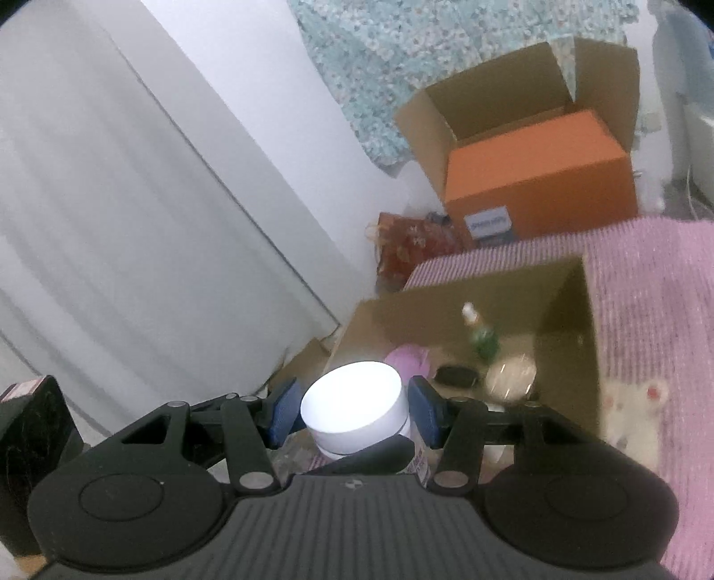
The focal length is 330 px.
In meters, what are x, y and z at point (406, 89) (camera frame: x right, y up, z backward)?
(0.195, 0.846, -1.105)

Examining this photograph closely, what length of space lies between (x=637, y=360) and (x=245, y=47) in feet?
4.412

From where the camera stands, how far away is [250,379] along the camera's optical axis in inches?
48.13

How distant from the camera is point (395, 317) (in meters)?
0.455

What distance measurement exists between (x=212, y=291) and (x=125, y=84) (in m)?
0.889

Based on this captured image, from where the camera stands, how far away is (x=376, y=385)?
132mm

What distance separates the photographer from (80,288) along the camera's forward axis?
0.757m

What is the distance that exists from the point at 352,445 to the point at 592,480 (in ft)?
0.291

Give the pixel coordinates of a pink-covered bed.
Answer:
(661, 285)

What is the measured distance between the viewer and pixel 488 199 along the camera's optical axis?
609mm

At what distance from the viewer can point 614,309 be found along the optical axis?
0.319 m

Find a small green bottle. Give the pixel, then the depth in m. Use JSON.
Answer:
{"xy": [483, 339], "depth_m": 0.359}

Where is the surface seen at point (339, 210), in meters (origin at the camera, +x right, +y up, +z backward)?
(-0.060, 0.339, -1.165)

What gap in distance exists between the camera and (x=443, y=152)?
0.754 meters

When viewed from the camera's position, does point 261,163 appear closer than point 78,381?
No

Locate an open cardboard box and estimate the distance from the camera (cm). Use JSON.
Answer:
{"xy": [575, 312], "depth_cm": 32.4}

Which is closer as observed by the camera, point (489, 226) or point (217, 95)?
point (489, 226)

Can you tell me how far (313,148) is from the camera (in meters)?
1.099

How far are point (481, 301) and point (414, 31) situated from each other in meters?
1.125

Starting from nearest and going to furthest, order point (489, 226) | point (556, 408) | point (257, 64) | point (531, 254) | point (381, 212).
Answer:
1. point (556, 408)
2. point (531, 254)
3. point (489, 226)
4. point (257, 64)
5. point (381, 212)
